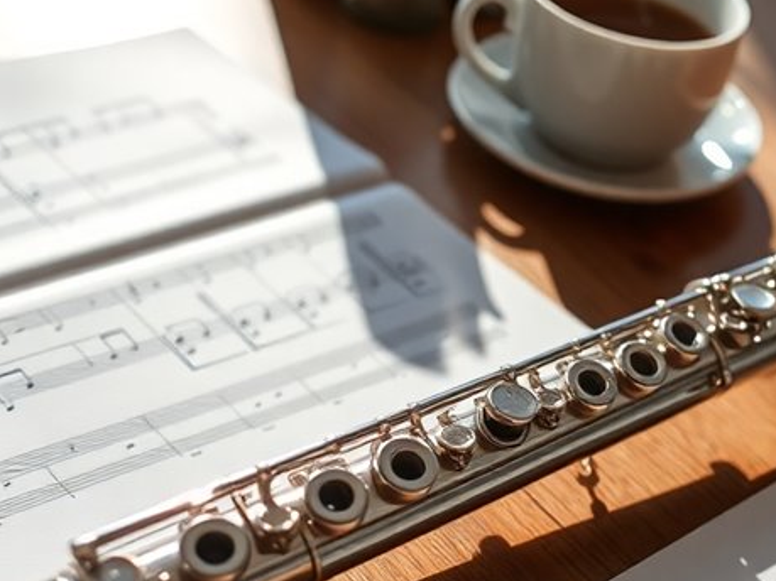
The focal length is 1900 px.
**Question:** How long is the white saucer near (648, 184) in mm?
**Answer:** 140 mm.

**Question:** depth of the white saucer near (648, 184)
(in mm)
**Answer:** 878 mm.

